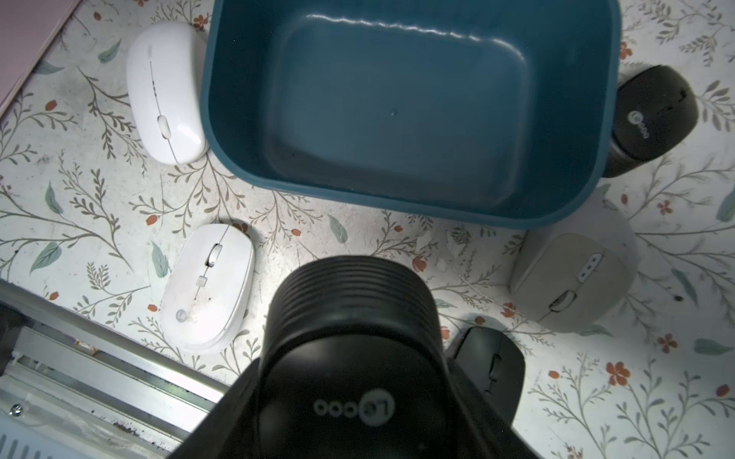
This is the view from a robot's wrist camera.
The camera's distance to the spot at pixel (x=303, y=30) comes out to two hundred twenty millimetres.
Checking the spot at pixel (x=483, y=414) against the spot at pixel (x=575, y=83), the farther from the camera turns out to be the spot at pixel (x=575, y=83).
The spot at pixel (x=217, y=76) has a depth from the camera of one hundred sixty-three millimetres.
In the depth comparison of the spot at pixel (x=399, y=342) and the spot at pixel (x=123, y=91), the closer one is the spot at pixel (x=399, y=342).
